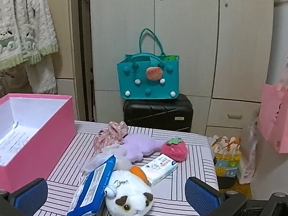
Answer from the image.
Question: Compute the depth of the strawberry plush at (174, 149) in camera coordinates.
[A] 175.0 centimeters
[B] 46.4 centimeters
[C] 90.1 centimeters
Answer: [B] 46.4 centimeters

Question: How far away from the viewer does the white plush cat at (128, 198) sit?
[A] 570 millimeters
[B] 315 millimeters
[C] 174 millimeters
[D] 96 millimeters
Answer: [B] 315 millimeters

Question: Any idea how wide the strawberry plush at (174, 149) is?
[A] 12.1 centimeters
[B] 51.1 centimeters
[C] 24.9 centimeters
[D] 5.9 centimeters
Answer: [D] 5.9 centimeters

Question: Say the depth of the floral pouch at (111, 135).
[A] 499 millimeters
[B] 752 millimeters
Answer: [A] 499 millimeters

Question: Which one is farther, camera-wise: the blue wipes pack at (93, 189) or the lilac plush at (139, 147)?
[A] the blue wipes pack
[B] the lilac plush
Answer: [B] the lilac plush

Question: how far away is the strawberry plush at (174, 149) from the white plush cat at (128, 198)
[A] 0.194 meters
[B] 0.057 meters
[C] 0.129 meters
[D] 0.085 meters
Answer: [A] 0.194 meters

